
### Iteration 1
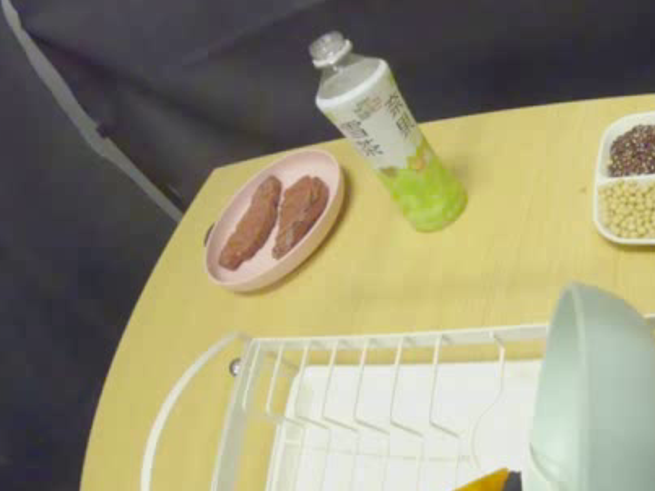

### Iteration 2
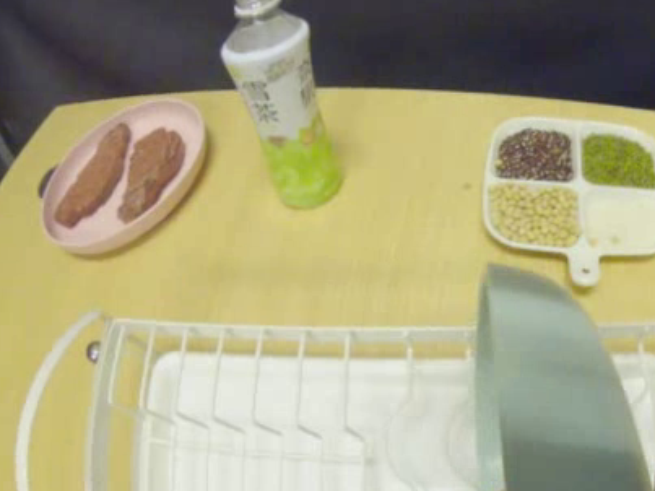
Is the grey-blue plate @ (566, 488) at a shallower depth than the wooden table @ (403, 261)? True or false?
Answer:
true
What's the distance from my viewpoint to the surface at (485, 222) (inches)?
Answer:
about 16.4 inches
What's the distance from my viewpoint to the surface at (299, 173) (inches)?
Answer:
about 17.3 inches
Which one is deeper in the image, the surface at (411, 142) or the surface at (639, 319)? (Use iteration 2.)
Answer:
the surface at (411, 142)
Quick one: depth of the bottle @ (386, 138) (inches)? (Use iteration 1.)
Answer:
about 16.1 inches
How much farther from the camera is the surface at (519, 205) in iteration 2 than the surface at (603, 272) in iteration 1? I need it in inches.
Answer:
2.6 inches
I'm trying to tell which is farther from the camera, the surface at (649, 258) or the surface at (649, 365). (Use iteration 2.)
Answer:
the surface at (649, 258)
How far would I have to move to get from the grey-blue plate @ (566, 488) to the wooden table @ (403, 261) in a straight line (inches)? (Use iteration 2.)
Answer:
about 13.5 inches
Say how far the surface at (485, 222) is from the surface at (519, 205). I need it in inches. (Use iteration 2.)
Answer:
about 1.4 inches
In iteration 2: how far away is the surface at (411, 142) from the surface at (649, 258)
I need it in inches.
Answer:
about 10.7 inches
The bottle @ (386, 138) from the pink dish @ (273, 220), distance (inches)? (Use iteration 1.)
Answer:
about 10.7 inches
